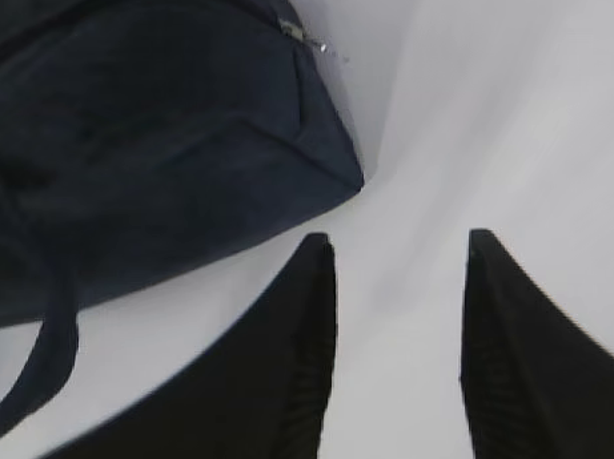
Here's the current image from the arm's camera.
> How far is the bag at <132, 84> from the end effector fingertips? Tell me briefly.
Distance from the claw tips to the bag at <132, 84> is estimated at 15.1 centimetres.
